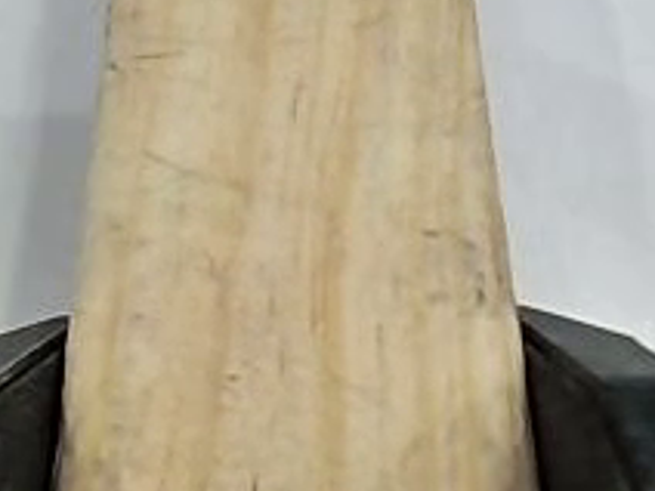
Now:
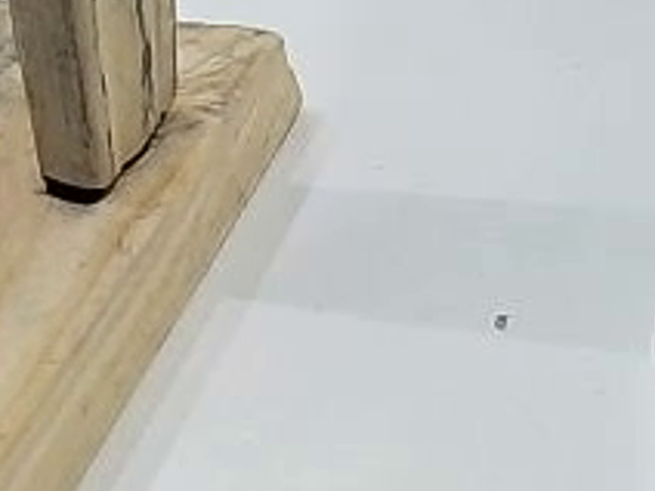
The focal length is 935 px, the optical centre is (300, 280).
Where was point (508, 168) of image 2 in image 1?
out of view
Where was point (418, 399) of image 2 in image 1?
out of view
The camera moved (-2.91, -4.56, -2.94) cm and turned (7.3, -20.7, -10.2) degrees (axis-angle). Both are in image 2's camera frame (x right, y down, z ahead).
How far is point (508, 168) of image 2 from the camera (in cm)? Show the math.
Match in image 1: out of view, so can't triangulate
Estimated depth: about 23.0 cm
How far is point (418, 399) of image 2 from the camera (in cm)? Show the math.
Match in image 1: out of view, so can't triangulate
Estimated depth: about 19.3 cm
